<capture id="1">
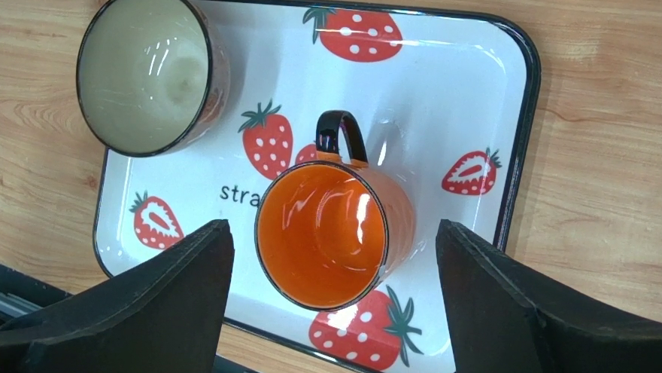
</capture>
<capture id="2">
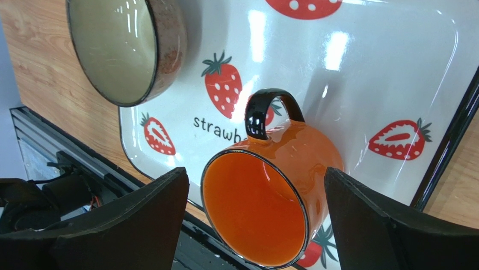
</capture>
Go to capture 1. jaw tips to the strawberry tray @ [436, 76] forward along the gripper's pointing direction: 19.5cm
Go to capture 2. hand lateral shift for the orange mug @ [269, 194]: 1.3cm right
